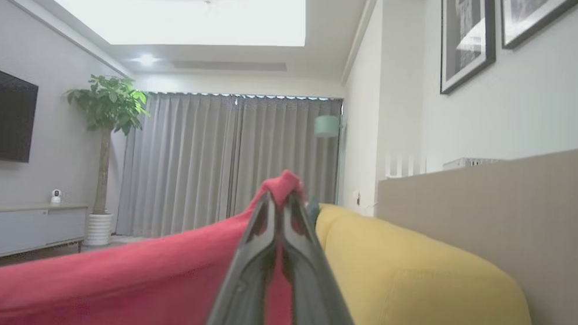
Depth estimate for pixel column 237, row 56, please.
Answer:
3.65 m
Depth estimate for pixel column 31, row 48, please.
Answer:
2.54 m
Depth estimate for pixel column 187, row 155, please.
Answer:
3.99 m
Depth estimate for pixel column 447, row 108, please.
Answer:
1.57 m
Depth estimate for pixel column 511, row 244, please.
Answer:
0.61 m
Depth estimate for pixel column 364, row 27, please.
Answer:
2.61 m
